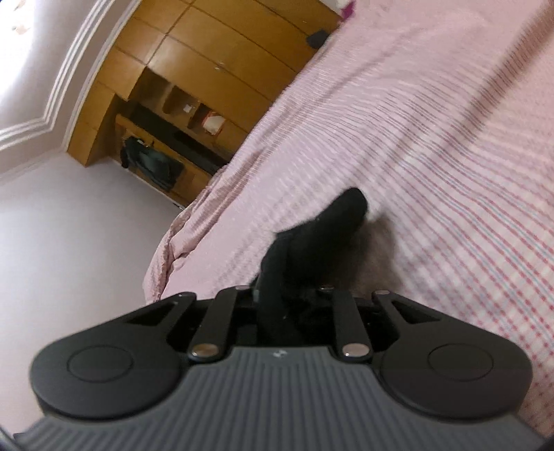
| viewer distance to the point at column 195, row 183 | 10.6 feet |
| viewer distance to the point at column 109, row 36 | 6.2 feet |
| viewer distance to the black garment at column 311, row 243 | 0.4 feet |
| viewer distance to the point at column 92, row 243 | 6.9 feet |
| viewer distance to the point at column 218, row 193 | 3.0 feet |
| viewer distance to the point at column 107, row 94 | 7.5 feet |
| the point at column 173, row 246 compared to the point at column 116, row 263, nearer | the point at column 173, row 246 |
